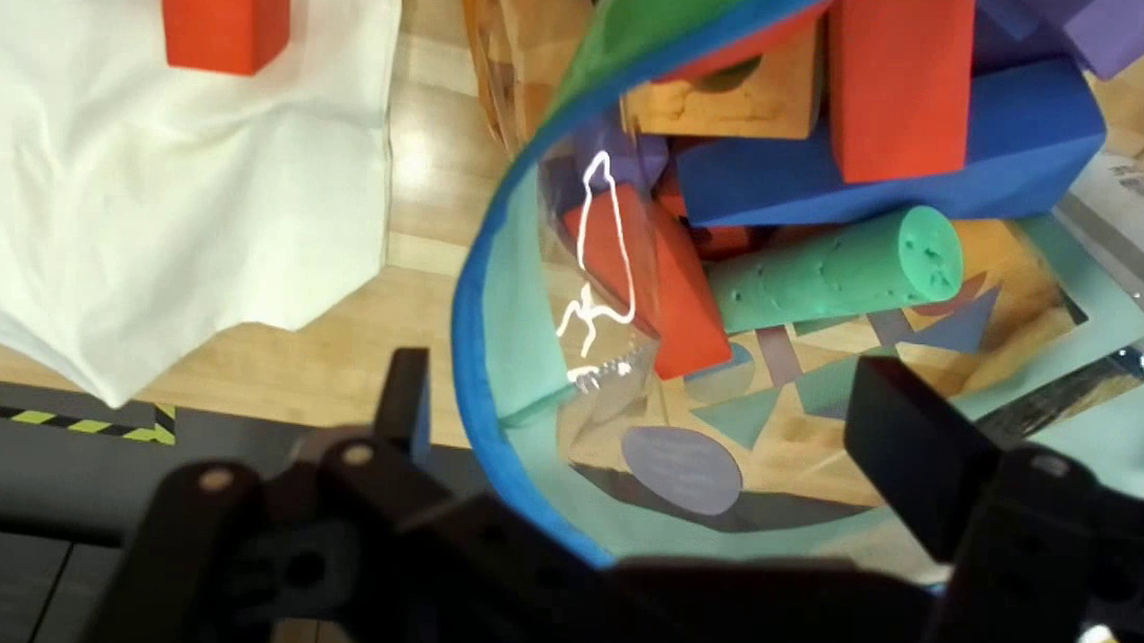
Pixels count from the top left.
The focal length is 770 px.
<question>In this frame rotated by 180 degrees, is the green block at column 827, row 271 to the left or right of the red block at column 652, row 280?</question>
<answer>left</answer>
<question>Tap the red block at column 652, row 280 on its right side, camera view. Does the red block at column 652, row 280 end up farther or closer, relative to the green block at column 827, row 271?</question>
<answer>farther</answer>
